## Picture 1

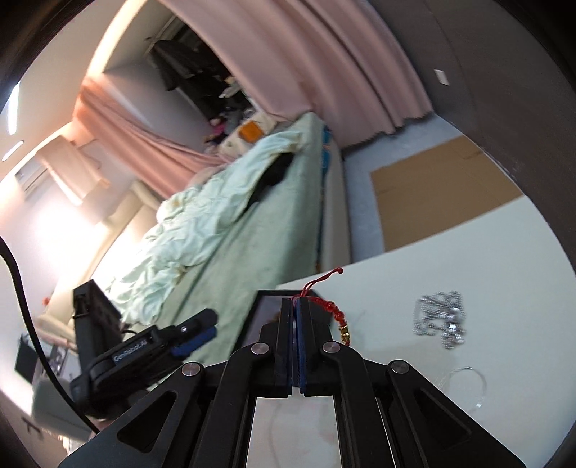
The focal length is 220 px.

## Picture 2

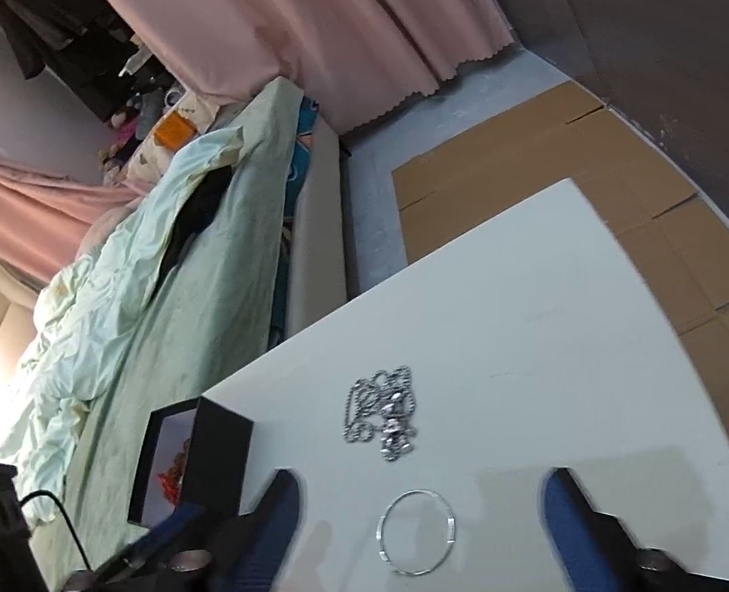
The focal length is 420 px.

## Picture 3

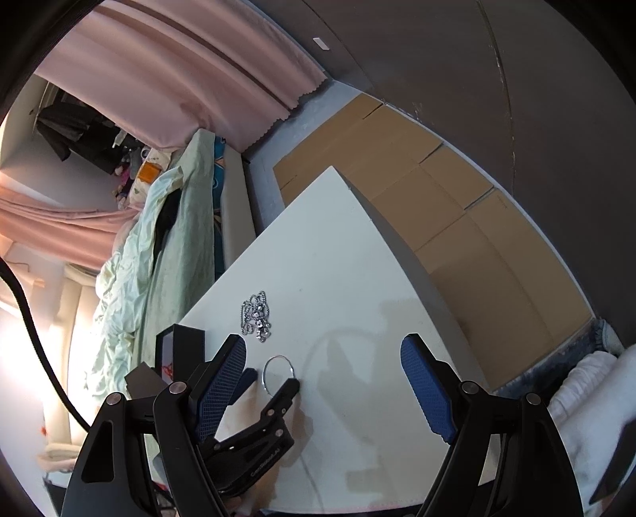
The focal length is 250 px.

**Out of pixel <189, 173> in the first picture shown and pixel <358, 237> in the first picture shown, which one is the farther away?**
Pixel <189, 173> in the first picture shown

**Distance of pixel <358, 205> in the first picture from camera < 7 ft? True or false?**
True

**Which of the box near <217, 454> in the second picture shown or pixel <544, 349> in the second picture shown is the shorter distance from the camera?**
Pixel <544, 349> in the second picture shown

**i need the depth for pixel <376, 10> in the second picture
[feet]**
~4.0 ft

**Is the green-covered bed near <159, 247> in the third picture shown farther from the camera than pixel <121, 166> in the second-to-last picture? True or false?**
False

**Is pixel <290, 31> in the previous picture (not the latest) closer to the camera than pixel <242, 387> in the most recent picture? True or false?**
False

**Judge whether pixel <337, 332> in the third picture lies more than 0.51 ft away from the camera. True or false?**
True

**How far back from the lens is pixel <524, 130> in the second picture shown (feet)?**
~3.5 ft

